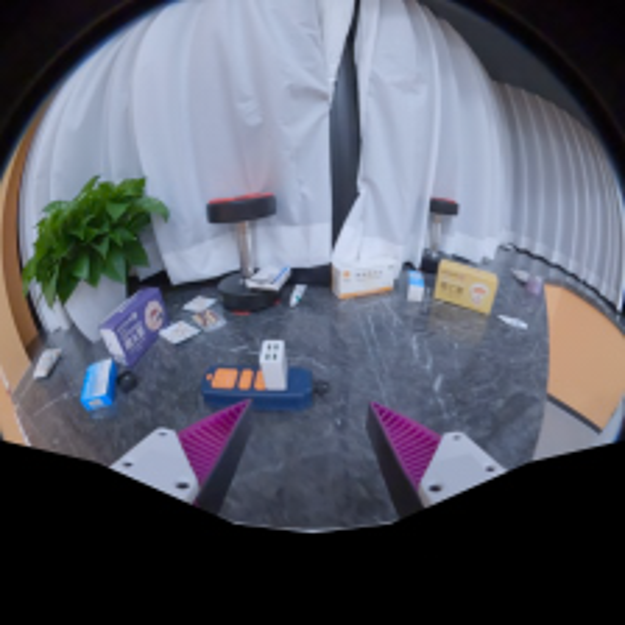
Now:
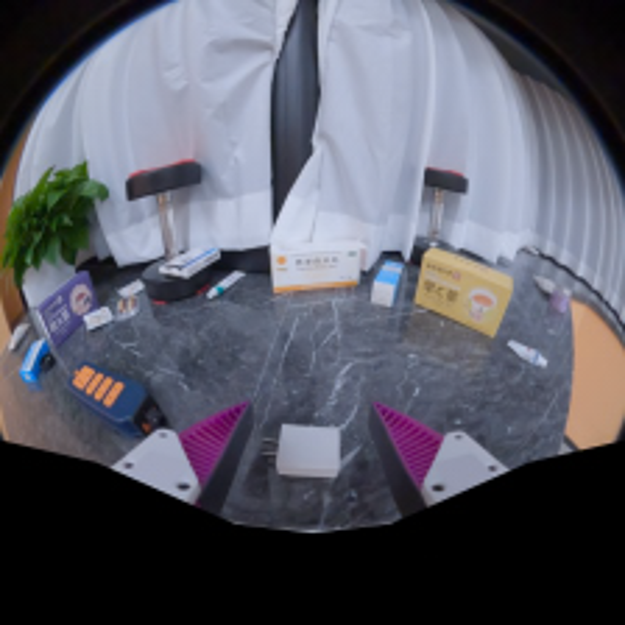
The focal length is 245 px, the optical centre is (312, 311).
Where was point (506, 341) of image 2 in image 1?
[497, 315]
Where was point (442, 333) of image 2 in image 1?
[457, 314]
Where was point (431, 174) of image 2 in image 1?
[434, 203]
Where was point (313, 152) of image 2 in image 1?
[360, 192]
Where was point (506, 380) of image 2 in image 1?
[502, 337]
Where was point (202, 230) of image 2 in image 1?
[269, 251]
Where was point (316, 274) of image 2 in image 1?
[368, 283]
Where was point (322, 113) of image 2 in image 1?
[364, 160]
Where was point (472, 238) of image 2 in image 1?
[461, 246]
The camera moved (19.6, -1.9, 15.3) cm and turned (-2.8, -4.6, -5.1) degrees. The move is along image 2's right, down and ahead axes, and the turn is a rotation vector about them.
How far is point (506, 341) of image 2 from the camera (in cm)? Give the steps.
Match in image 1: (497, 315)
Lens distortion: too large to triangulate
Estimated depth ≈ 33.1 cm
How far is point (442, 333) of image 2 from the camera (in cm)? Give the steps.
Match in image 1: (457, 314)
Lens distortion: too large to triangulate
Estimated depth ≈ 35.7 cm
